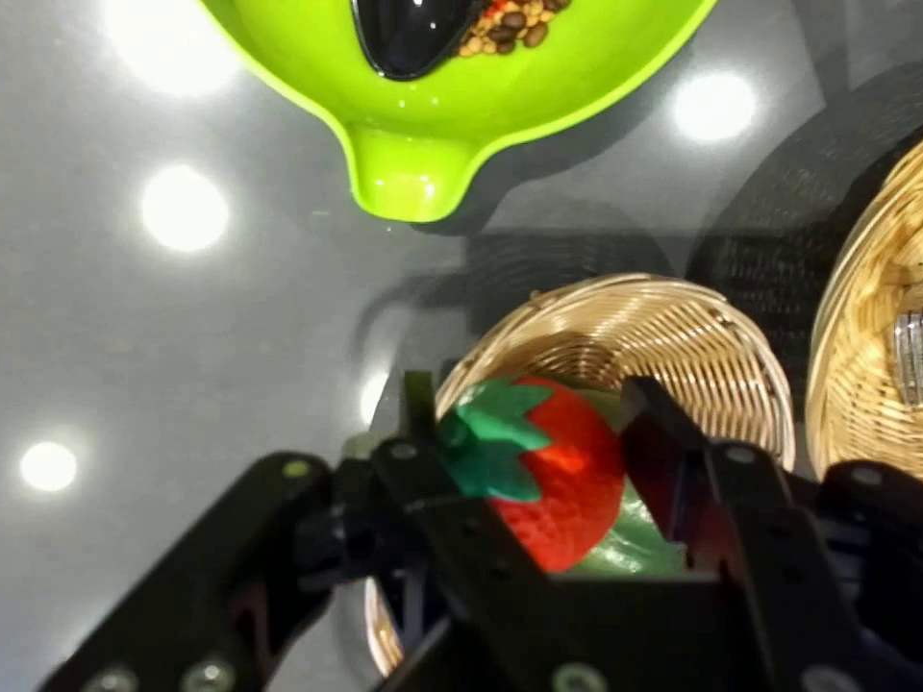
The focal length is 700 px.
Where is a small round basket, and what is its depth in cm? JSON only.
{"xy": [624, 325], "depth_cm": 30.6}
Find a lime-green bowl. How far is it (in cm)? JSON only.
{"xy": [419, 131], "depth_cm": 25.7}
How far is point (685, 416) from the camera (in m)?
0.142
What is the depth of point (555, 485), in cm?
14.7
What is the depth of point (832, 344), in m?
0.273
